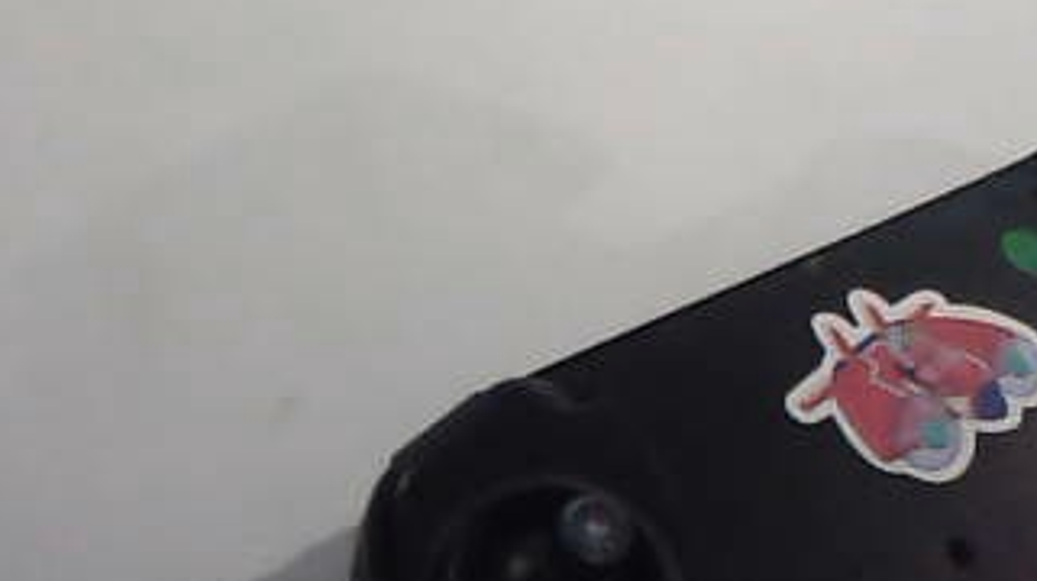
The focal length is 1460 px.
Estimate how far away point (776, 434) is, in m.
0.223
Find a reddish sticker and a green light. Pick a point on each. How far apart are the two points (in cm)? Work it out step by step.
Reddish sticker: at (915, 372), depth ≈ 24.0 cm
Green light: at (1025, 243), depth ≈ 26.8 cm
Offset in the image plane ≈ 3.2 cm
Depth offset = 26.8 − 24.0 = 2.8 cm
Total distance = √(offset in the image plane² + depth offset²) = √(3.2² + 2.8²) = 4.3 cm
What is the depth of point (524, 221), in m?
0.279
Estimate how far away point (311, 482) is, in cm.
23.4
